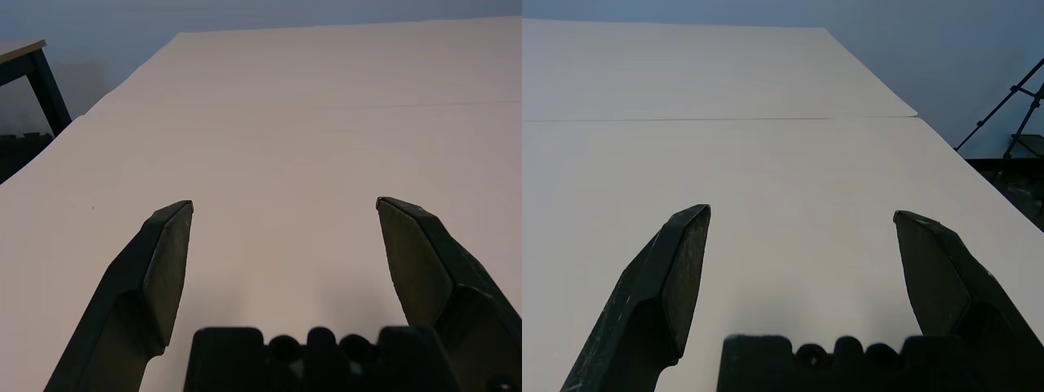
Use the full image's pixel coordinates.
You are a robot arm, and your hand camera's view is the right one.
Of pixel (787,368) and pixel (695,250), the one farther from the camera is pixel (695,250).
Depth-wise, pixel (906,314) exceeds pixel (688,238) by 8.0cm.
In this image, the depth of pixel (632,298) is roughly 6.9cm.
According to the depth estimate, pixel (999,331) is 6.9cm from the camera.
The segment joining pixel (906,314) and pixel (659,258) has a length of 14.6cm.
